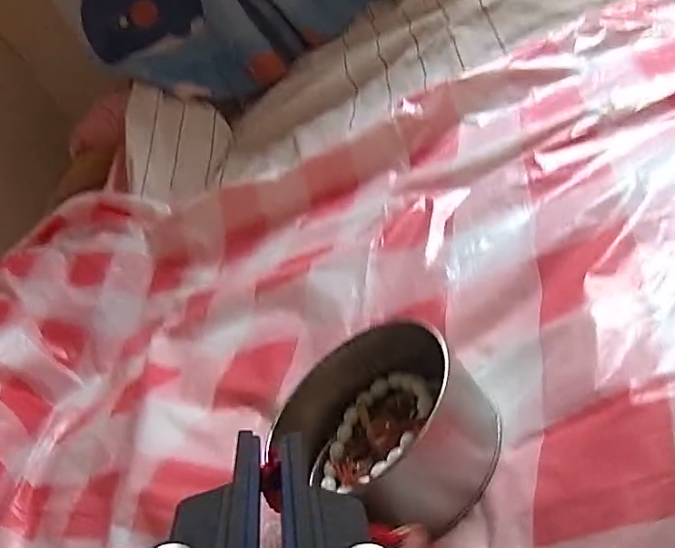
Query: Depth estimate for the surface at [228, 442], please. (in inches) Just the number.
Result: 12.7
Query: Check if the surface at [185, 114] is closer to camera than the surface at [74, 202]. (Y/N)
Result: N
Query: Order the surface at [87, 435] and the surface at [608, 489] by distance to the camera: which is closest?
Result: surface at [608, 489]
